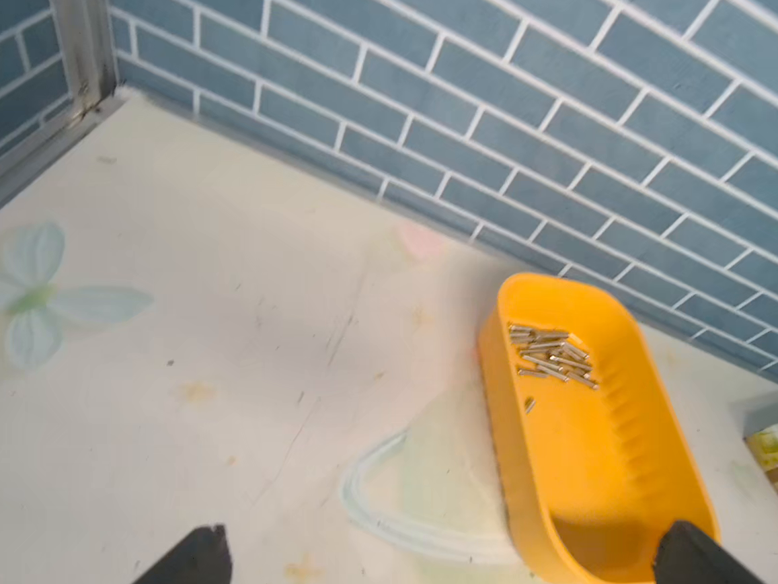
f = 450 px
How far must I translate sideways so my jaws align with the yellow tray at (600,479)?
5.9 inches to the right to line up with the yellow tray at (600,479).
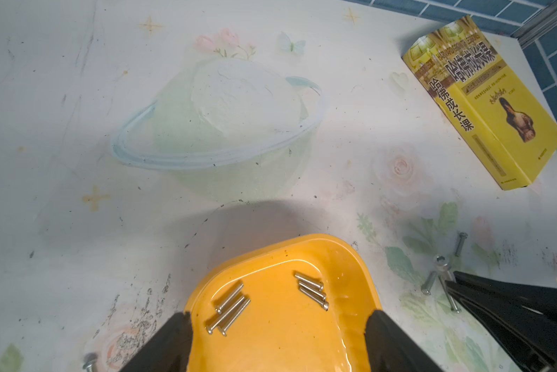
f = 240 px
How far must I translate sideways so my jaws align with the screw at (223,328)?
2.0 inches to the left to line up with the screw at (223,328).
